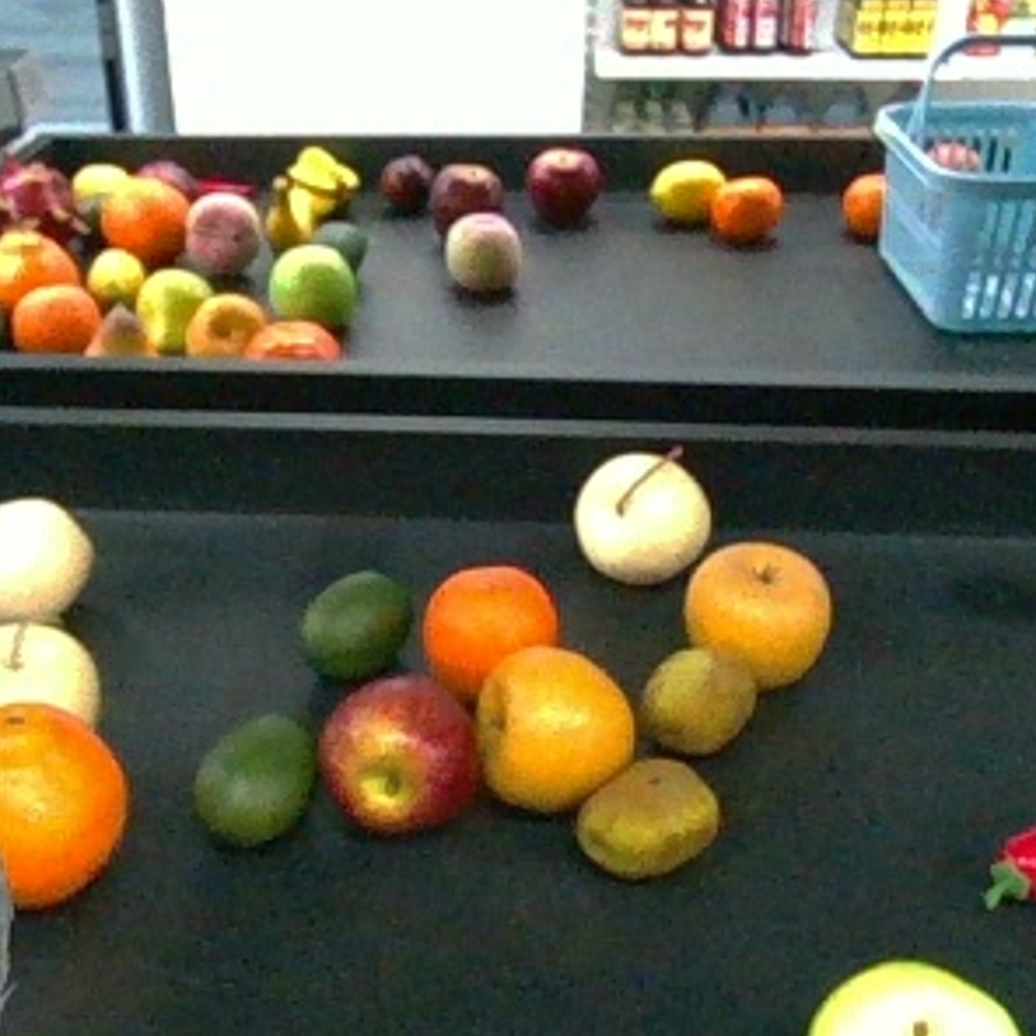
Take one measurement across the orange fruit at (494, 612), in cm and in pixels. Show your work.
True size ≈ 8.0 cm
Edges: (427, 660), (539, 582)
Size in the image = sqrt((539 - 427)^2 + (660 - 582)^2) = 136 px
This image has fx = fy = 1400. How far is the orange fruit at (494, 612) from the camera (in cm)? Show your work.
Distance = focal length * true size / size in the image = 1400 * 8.0 / 136 = 82.4 cm
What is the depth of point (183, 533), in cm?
101.3
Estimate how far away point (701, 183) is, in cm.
169.3
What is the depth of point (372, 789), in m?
0.704
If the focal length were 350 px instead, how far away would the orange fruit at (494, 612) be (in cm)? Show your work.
Distance = focal length * true size / size in the image = 350 * 8.0 / 136 = 20.6 cm
